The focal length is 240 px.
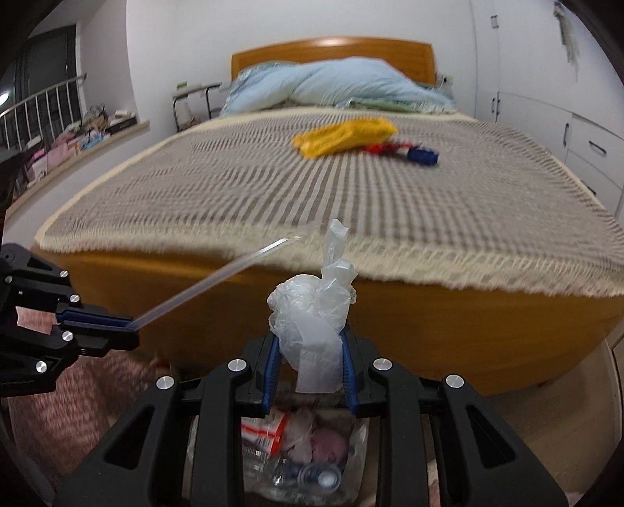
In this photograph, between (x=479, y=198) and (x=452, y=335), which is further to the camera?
(x=479, y=198)

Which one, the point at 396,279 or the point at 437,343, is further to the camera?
the point at 437,343

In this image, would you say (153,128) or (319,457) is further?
(153,128)

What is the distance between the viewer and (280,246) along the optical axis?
197 millimetres

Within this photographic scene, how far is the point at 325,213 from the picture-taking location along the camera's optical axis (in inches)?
8.59

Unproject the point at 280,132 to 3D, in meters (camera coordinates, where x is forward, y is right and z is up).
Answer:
(0.559, -0.076, 0.326)

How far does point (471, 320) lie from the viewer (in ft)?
0.609

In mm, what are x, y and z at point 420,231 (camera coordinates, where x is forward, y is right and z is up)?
(192, 95, 23)

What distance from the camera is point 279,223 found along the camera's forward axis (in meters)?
0.211

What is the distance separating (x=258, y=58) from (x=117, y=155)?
144.1 centimetres

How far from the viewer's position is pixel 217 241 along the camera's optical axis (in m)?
0.210

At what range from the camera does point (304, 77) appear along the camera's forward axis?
1.171 metres

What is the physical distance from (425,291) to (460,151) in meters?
0.404

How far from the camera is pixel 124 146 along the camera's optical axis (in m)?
1.332

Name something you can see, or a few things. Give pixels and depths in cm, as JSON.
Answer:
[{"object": "wooden bed", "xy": [468, 324], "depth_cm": 19.0}]

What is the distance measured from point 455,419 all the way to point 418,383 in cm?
2.2

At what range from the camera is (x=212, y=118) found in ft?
5.426

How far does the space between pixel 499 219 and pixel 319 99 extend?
1.266 meters
